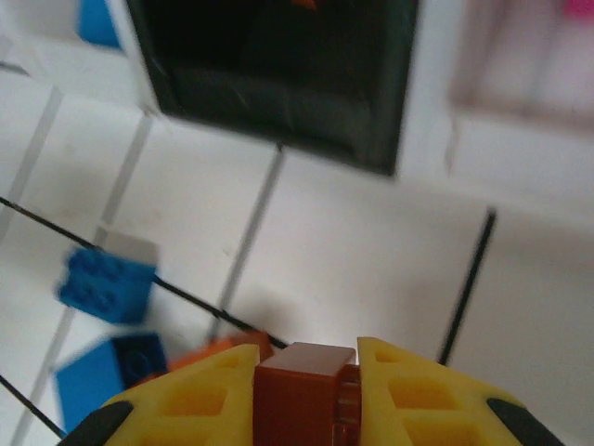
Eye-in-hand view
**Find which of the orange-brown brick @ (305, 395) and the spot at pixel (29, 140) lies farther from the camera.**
The farther one is the spot at pixel (29, 140).

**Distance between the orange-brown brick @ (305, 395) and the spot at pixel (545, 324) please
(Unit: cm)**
Around 10.7 centimetres, point to point.

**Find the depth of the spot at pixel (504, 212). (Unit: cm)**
It's about 14.0 centimetres away.

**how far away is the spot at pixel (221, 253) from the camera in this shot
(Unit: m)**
That's 0.186 metres.

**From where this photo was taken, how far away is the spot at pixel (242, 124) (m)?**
I'd say 0.157 metres.

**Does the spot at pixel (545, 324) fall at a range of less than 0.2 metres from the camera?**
yes

